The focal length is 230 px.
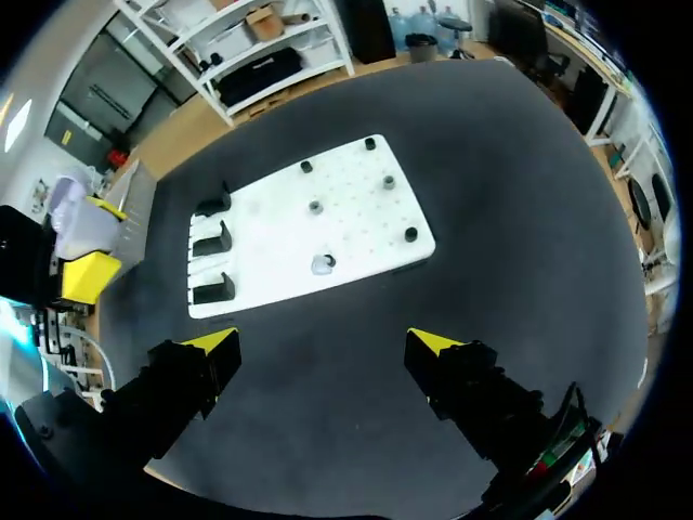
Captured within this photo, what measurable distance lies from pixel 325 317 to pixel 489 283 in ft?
0.517

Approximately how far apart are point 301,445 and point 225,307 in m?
0.176

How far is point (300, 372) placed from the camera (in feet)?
0.648

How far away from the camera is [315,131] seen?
11.36 inches

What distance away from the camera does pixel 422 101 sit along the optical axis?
0.256 meters

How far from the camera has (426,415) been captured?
0.153 metres

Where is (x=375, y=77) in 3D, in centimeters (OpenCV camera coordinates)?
(7.4, -29.9, 30.2)

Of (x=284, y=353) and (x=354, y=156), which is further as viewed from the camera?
(x=354, y=156)

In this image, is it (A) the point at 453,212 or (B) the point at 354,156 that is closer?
(A) the point at 453,212

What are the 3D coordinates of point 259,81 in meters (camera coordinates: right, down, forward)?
(-0.584, -1.381, 1.401)

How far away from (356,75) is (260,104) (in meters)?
0.832

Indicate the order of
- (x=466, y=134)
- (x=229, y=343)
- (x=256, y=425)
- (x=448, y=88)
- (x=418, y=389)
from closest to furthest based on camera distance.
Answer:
1. (x=229, y=343)
2. (x=418, y=389)
3. (x=256, y=425)
4. (x=466, y=134)
5. (x=448, y=88)

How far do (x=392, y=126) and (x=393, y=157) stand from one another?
0.201 feet

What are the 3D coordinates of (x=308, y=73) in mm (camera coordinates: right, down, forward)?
(-186, -1406, 1380)

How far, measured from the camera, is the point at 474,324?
0.166 metres

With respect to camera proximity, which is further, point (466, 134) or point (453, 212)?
point (466, 134)

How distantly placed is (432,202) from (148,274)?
1.481 feet

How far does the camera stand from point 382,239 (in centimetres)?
20.9

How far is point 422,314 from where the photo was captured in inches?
7.22

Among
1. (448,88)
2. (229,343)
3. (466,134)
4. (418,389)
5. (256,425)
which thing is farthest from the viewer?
(448,88)

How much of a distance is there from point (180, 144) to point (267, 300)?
2.617 m

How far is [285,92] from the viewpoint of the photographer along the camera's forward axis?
153.5 cm

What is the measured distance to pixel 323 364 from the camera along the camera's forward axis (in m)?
0.194
